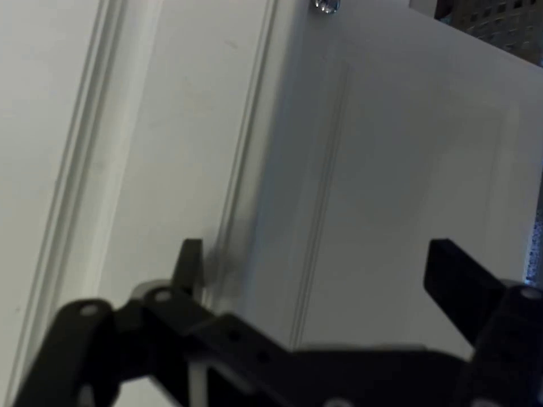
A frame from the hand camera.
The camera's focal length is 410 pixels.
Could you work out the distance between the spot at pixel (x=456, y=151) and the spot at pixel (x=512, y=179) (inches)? 3.5 inches
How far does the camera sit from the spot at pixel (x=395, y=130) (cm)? 43.9 centimeters
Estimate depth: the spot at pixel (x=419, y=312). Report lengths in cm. 45.1 centimeters
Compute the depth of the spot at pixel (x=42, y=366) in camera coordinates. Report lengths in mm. 84 millimeters
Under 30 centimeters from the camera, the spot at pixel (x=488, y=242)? No
